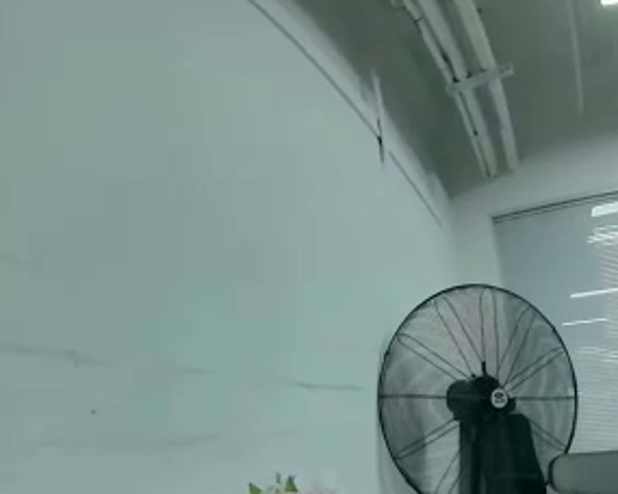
The depth at the surface at column 239, row 202 is 0.647 m.
In camera coordinates, the surface at column 152, row 83 has a depth of 0.565 m.
Of the surface at column 326, row 336 and the surface at column 239, row 248, the one in front from the camera's view is the surface at column 239, row 248.
